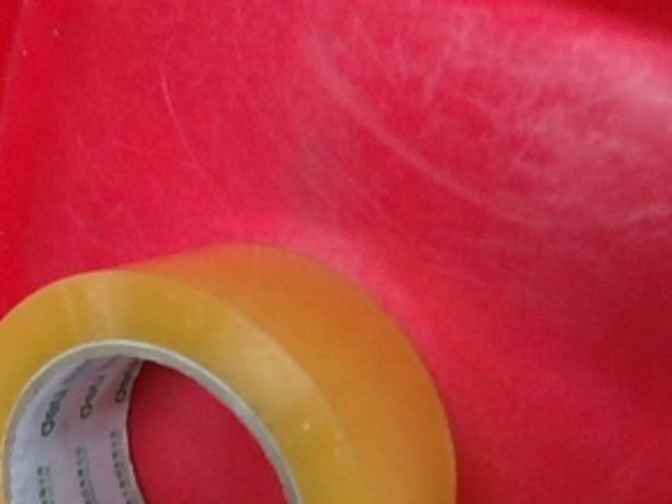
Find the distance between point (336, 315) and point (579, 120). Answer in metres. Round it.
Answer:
~0.06 metres
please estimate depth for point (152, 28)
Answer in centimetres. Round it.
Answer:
Depth: 22 centimetres.
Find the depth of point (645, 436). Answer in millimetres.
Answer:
I'd say 188 millimetres.
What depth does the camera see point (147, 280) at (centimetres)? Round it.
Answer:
Maybe 17 centimetres.
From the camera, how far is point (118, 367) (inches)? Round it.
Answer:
Maybe 9 inches.
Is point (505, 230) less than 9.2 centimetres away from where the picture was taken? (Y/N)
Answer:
N
